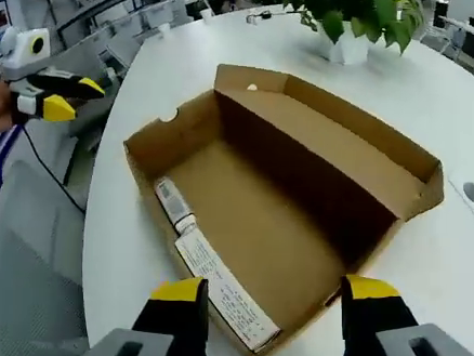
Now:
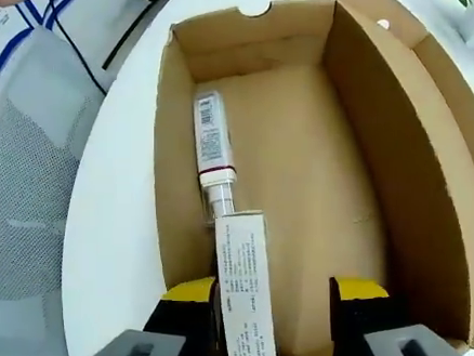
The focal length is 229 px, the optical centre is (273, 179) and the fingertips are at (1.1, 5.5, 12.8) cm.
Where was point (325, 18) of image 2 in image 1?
[213, 104]
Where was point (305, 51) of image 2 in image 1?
[211, 129]
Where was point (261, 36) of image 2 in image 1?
[180, 131]
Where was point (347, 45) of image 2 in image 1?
[235, 115]
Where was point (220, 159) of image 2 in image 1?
[183, 212]
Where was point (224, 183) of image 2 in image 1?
[191, 223]
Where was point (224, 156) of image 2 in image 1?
[185, 209]
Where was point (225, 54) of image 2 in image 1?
[163, 152]
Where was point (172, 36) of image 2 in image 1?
[127, 149]
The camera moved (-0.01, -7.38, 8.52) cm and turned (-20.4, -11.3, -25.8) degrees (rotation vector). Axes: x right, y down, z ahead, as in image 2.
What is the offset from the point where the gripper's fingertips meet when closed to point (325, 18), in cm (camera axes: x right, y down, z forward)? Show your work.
In image 1: (213, 104)
Lens distortion: too large to triangulate
Estimated depth ≈ 17.2 cm
Right of the camera ≈ 4.8 cm
Down from the camera ≈ -15.2 cm
Offset = (right, down, depth) - fingertips = (4.8, -15.2, 17.2) - (1.1, 5.5, 12.8) = (3.7, -20.7, 4.4) cm
Is that point where the fingertips would close? no
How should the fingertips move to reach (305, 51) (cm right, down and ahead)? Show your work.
In image 1: (211, 129)
Lens distortion: too large to triangulate
Estimated depth ≈ 21.2 cm
Right of the camera ≈ 3.4 cm
Down from the camera ≈ -13.6 cm
Offset = (right, down, depth) - fingertips = (3.4, -13.6, 21.2) - (1.1, 5.5, 12.8) = (2.3, -19.1, 8.4) cm
Is that point where the fingertips would close? no
